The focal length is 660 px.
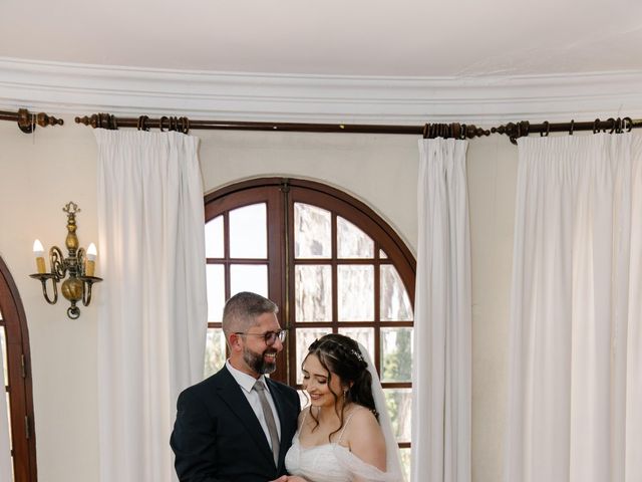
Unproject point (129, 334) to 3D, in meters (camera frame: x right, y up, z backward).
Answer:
(-1.02, -0.50, -3.51)

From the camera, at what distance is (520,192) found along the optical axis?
12.2 feet

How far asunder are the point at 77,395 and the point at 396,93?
2.45 meters

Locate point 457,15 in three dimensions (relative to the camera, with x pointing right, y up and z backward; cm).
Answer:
(59, 97, -285)

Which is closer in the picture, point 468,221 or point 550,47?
point 550,47

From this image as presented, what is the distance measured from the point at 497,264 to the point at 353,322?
0.92m

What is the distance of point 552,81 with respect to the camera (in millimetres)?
3631

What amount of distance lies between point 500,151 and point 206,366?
7.01 feet

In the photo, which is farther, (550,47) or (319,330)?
(319,330)

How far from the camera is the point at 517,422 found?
3670 mm

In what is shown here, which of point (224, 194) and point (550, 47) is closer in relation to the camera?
point (550, 47)

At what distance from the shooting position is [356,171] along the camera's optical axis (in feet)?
12.7

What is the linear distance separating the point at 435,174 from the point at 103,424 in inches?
89.9

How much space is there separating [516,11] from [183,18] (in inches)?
56.3

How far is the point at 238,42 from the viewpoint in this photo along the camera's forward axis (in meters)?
3.14

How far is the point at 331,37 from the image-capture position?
3086 mm

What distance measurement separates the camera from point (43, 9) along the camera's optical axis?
2773 millimetres

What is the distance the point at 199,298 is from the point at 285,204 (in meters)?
0.75

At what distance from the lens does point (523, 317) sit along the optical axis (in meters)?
3.70

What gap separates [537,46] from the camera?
3227mm

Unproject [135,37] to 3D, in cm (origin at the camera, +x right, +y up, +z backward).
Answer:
(-86, 95, -308)
